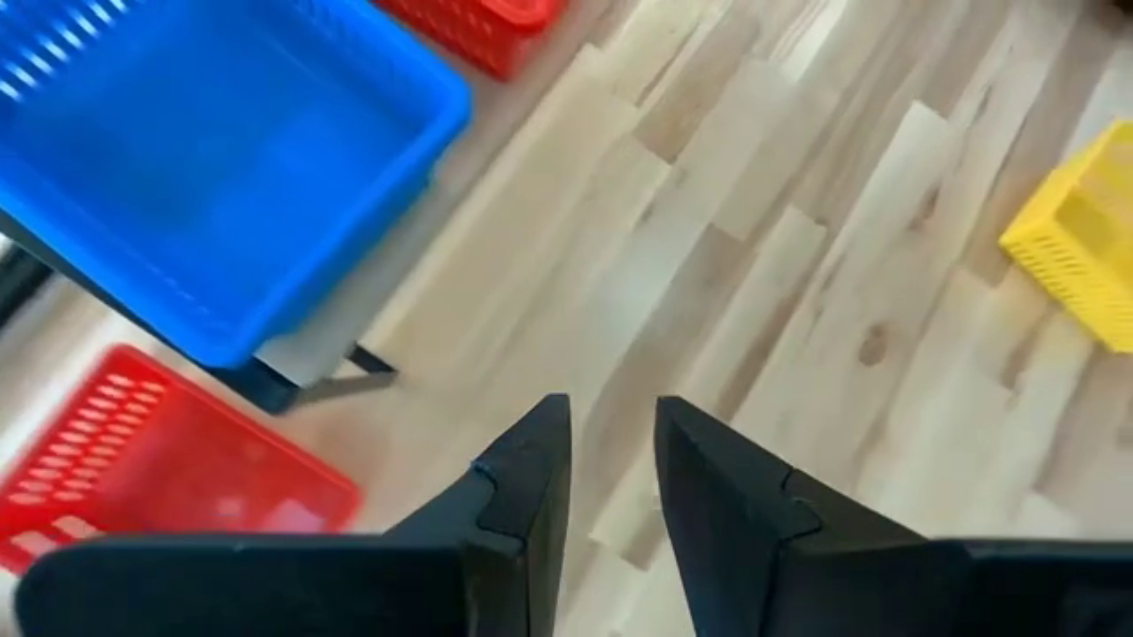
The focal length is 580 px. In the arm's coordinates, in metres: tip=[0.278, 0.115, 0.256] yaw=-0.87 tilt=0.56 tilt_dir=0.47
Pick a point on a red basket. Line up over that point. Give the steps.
Red basket: pixel (151, 460)
Spot straight below the gripper: (530, 432)
Gap right in the picture ≈ -0.223 m
Gap up in the picture ≈ -0.016 m
Picture right, in the arm's axes = (cos(yaw), sin(yaw)) = (cos(-0.87), sin(-0.87)) = (0.645, -0.764)
Picture up, in the arm's axes = (-sin(yaw), cos(yaw)) = (0.764, 0.645)
Move = gap right × picture right + gap up × picture up = -0.223 × (0.645, -0.764) + (-0.016) × (0.764, 0.645) = (-0.156, 0.160) m
New position = tip + move = (0.278, 0.115) + (-0.156, 0.160) = (0.122, 0.275) m
Distance to move = √((-0.156)² + 0.160²) = 0.223 m
Lined up already (within 0.02 m)? 0.223 ≥ 0.02, so no
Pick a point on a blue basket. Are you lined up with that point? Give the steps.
Blue basket: pixel (231, 130)
Spot straight below the gripper: (530, 432)
Gap right in the picture ≈ -0.128 m
Gap up in the picture ≈ 0.115 m
Picture right, in the arm's axes = (cos(yaw), sin(yaw)) = (cos(-0.87), sin(-0.87)) = (0.645, -0.764)
Picture up, in the arm's axes = (-sin(yaw), cos(yaw)) = (0.764, 0.645)
Move = gap right × picture right + gap up × picture up = -0.128 × (0.645, -0.764) + 0.115 × (0.764, 0.645) = (0.005, 0.172) m
New position = tip + move = (0.278, 0.115) + (0.005, 0.172) = (0.283, 0.287) m
Distance to move = √(0.005² + 0.172²) = 0.172 m
Lined up (within 0.02 m)? 0.172 ≥ 0.02, so no
